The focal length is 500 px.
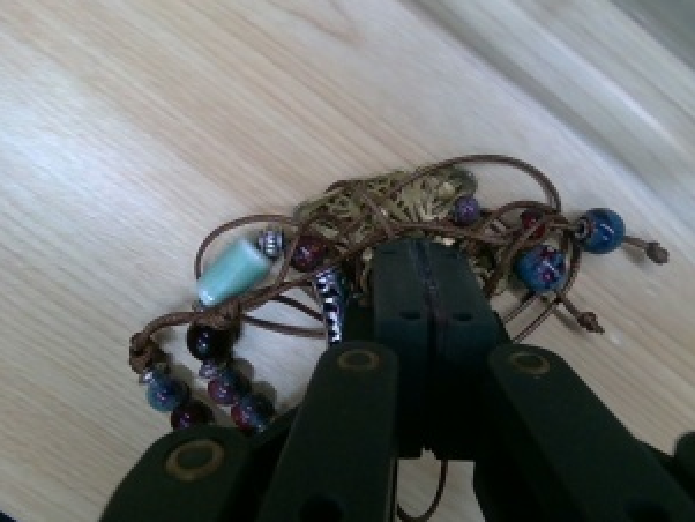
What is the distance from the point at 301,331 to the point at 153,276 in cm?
3.5

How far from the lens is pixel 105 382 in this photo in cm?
11.6

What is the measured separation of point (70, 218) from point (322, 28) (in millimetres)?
68

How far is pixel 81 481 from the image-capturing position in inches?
4.69

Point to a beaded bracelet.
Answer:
(391, 206)

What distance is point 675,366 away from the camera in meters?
0.113

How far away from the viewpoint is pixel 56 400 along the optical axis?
117 millimetres

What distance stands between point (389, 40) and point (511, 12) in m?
0.027

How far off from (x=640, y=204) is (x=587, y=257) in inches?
0.66

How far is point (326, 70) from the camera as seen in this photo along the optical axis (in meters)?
0.107

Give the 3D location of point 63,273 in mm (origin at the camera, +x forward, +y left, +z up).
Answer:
(114, 62, -3)

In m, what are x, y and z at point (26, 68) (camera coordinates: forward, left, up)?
(0.109, 0.067, 0.041)

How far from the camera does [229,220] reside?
0.366ft

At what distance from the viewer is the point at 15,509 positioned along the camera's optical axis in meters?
0.120

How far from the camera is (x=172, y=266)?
0.113 m
